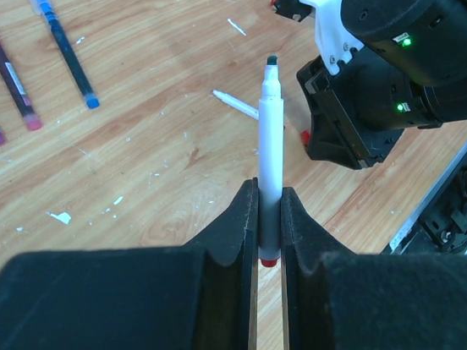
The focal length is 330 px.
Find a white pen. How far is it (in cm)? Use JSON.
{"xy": [271, 104], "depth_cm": 11.7}
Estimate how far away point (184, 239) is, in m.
0.288
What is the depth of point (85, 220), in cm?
26.4
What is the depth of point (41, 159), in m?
0.263
